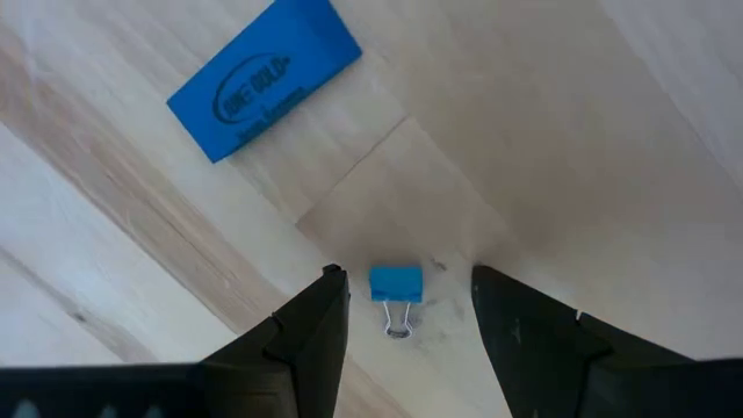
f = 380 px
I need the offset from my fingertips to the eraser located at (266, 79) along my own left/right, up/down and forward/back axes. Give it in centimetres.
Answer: 3.7 to the left, 5.5 up, 0.2 forward
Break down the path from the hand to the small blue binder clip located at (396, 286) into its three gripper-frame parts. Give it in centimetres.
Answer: 0.4 to the left, 0.2 down, 0.0 back
